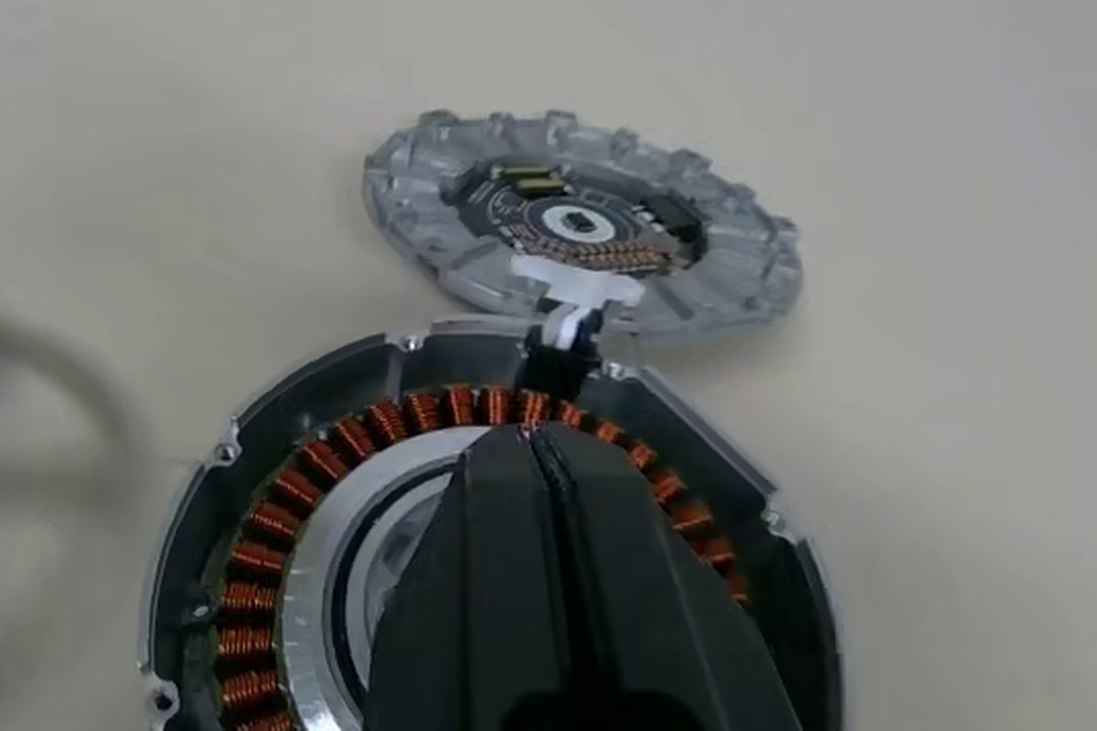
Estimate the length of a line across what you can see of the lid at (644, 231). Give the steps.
Physical size ~ 8.7 cm
Opposite edges: (364, 184), (797, 258)
Apparent size = sqrt((797 - 364)**2 + (258 - 184)**2) = 439 px
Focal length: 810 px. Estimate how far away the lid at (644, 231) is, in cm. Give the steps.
Distance = focal length * physical size / apparent size = 810 * 8.7 / 439 = 16.1 cm
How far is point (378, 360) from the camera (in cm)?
12.9
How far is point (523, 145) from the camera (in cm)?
18.4
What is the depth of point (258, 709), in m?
0.10
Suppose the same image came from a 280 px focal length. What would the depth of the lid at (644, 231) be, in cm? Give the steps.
Distance = focal length * physical size / apparent size = 280 * 8.7 / 439 = 5.5 cm
